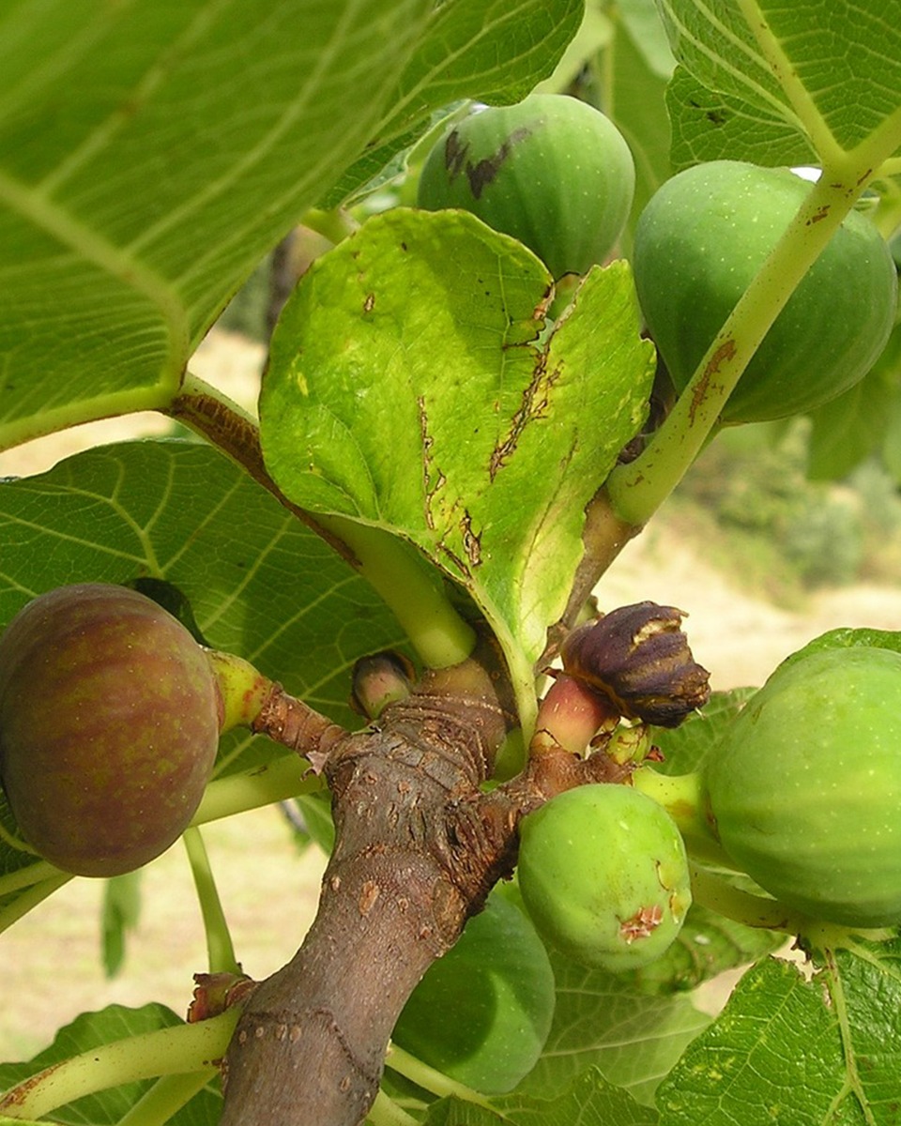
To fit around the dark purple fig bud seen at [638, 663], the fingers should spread 1.8 centimeters.
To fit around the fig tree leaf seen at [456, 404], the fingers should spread 6.1 centimeters.
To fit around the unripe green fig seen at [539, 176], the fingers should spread 4.1 centimeters.
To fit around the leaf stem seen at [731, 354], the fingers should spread 0.6 centimeters.
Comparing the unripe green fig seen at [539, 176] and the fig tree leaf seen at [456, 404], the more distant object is the unripe green fig.
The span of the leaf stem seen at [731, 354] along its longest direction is 6.8 centimeters.
